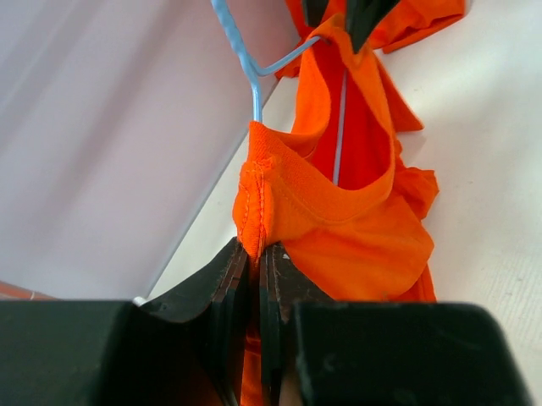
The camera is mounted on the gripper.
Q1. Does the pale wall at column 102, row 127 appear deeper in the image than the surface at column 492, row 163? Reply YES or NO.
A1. YES

